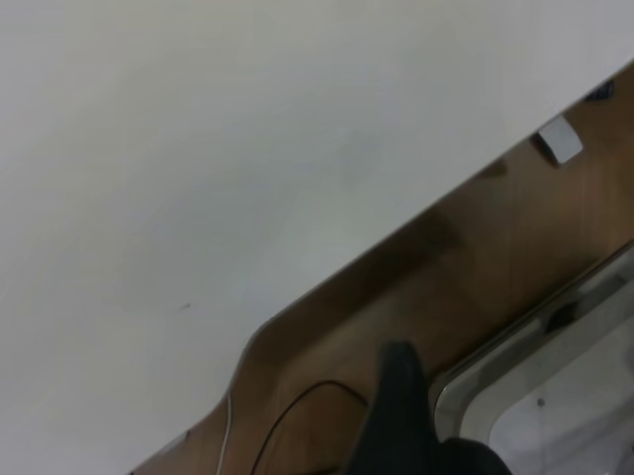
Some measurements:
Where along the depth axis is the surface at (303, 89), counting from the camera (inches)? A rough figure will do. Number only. 15
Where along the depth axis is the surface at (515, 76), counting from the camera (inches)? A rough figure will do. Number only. 16
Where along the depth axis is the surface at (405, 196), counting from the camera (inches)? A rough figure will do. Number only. 15
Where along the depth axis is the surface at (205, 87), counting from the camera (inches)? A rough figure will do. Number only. 15
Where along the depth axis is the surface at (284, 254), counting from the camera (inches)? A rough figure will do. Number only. 14
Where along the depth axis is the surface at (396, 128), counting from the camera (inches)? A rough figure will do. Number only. 15
